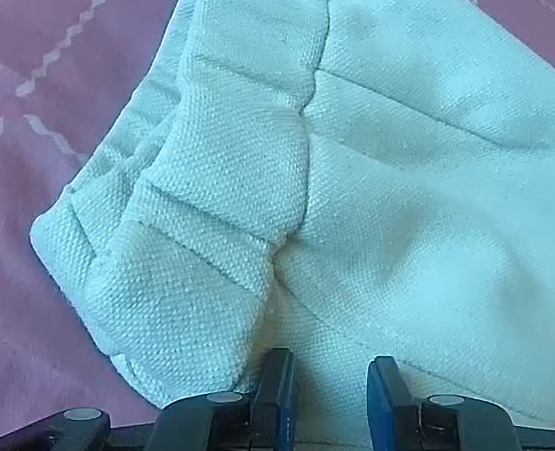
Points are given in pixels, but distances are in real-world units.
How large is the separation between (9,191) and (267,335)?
3.04 inches

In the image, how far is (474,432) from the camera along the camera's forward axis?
3.41 inches

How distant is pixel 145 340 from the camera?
130 mm

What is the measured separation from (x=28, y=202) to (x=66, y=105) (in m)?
0.035

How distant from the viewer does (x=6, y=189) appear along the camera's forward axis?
15.7cm

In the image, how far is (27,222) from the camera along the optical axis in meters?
0.155

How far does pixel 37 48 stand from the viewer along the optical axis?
0.184 metres

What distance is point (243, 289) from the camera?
0.135m

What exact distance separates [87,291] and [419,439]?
7.6 centimetres

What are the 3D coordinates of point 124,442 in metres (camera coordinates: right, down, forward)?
(-0.022, 0.031, 0.087)

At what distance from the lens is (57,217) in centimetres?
14.5

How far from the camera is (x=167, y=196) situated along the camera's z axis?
0.139 meters

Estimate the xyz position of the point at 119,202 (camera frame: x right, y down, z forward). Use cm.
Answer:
(-3.5, -0.5, 13.9)

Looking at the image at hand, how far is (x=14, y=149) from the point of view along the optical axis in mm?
164

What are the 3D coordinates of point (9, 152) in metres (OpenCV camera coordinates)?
(-0.072, -0.019, 0.163)

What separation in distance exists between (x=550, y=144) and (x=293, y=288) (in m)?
0.105
